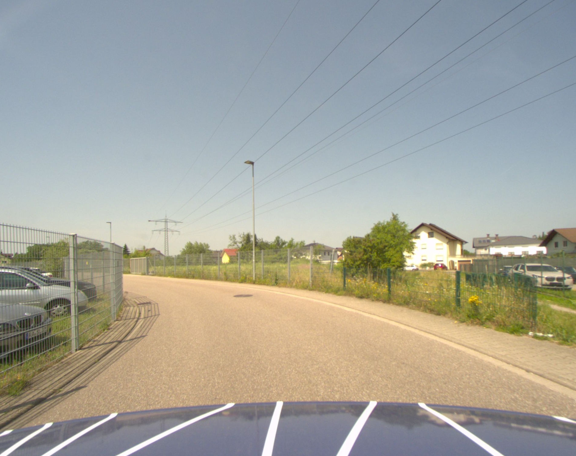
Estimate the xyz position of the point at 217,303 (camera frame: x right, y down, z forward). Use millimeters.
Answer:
(-2836, 2995, 10707)

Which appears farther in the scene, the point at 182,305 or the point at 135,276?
the point at 135,276

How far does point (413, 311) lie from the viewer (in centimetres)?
768

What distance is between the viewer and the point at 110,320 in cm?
677

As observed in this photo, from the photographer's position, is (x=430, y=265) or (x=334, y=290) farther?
(x=430, y=265)

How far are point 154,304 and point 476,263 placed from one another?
117 ft

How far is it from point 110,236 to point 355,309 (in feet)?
140

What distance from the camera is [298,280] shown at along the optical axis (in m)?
14.2

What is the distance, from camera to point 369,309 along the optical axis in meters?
8.33

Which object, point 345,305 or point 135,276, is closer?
point 345,305

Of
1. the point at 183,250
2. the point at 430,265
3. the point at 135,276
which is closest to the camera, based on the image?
the point at 135,276

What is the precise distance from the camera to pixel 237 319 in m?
7.61

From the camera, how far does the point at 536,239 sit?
261ft

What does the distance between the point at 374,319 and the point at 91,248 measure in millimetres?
6853

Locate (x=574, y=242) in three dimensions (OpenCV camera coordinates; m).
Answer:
(53.87, 2.99, 53.73)

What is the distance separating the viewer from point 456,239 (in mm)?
65426

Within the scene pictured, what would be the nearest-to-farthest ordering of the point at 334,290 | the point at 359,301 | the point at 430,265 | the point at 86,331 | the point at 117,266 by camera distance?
the point at 86,331, the point at 117,266, the point at 359,301, the point at 334,290, the point at 430,265

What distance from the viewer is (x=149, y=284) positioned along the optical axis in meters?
19.6

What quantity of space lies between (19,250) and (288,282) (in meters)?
12.0

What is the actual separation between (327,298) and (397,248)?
26.6 m

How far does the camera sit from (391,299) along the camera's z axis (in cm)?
870

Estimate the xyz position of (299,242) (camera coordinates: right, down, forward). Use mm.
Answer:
(2702, 3583, 68167)

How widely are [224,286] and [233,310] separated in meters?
8.20
